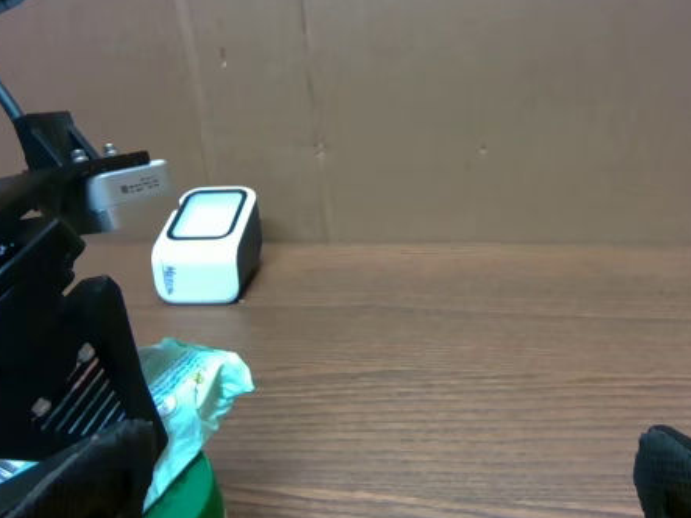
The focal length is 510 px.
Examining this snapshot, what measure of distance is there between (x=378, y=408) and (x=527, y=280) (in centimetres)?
24.0

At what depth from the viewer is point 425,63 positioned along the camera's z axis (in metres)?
0.542

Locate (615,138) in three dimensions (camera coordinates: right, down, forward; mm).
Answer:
(295, -133, 526)

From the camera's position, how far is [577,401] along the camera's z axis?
34.9 centimetres

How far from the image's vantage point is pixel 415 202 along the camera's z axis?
2.000ft

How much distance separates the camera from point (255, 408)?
38.4 cm

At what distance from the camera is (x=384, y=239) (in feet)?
2.094

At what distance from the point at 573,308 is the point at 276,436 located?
0.962 feet

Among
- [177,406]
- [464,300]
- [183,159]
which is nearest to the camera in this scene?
[177,406]

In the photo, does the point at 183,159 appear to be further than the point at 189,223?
Yes

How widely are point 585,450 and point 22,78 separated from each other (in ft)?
2.414

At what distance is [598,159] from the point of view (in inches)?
21.25

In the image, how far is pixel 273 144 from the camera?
0.620 meters

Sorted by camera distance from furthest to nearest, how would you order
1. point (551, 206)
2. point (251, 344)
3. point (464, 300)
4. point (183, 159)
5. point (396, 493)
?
point (183, 159) > point (551, 206) > point (464, 300) > point (251, 344) > point (396, 493)

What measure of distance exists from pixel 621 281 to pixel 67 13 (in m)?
0.683

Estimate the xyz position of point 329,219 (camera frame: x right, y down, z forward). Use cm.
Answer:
(-1.8, -5.0, 64.4)

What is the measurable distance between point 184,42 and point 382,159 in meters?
0.259

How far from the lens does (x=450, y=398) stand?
368mm

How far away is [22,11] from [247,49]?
10.64 inches

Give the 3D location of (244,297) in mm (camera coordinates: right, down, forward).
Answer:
(-105, 40, 544)

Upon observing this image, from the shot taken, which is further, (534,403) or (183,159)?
(183,159)

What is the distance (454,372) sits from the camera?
0.396 meters

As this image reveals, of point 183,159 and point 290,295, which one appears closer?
point 290,295
